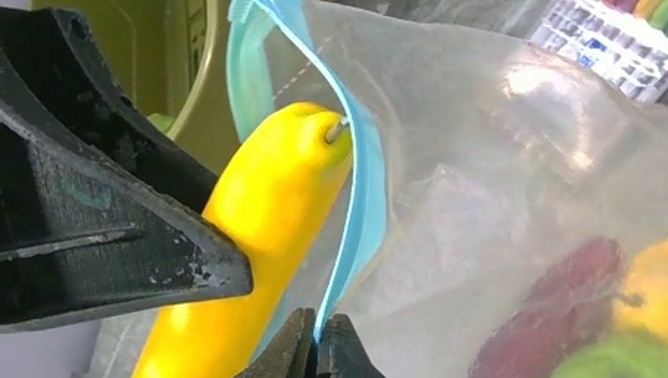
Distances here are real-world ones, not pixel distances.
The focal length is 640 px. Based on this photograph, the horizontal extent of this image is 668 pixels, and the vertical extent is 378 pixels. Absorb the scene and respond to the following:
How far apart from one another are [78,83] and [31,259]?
0.226ft

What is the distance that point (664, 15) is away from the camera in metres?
0.36

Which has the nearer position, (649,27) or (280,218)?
(280,218)

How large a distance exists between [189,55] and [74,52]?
486 millimetres

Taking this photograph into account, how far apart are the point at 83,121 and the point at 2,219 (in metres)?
0.05

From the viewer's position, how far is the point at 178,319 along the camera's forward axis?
0.20 metres

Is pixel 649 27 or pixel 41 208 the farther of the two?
pixel 649 27

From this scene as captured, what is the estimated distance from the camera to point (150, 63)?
706mm

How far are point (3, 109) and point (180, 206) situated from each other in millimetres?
54

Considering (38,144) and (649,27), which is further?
(649,27)

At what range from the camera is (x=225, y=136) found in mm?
417

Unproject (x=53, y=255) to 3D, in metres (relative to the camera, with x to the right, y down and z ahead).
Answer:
(-0.085, 0.020, 0.195)

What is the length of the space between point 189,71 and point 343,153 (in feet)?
1.78

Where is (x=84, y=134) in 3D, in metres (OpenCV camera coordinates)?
(-0.089, -0.019, 0.232)

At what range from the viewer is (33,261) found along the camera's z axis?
0.20 m

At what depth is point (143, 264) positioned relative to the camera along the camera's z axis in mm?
192

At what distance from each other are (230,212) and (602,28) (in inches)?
11.60

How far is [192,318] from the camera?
0.20 metres

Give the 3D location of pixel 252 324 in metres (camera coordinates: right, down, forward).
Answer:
(-0.026, 0.044, 0.204)

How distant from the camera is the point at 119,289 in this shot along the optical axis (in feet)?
0.64

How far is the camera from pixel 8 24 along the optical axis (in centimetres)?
21.9
